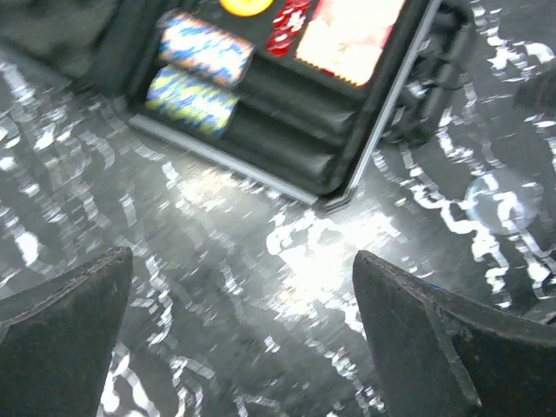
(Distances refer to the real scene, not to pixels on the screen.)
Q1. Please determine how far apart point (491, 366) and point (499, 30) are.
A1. 41.2 cm

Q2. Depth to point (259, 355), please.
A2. 35.4 cm

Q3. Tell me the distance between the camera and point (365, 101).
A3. 33.2 cm

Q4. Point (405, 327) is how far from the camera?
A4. 10.4 cm

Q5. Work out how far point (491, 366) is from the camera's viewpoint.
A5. 6.9 cm

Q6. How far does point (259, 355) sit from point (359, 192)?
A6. 18.2 cm

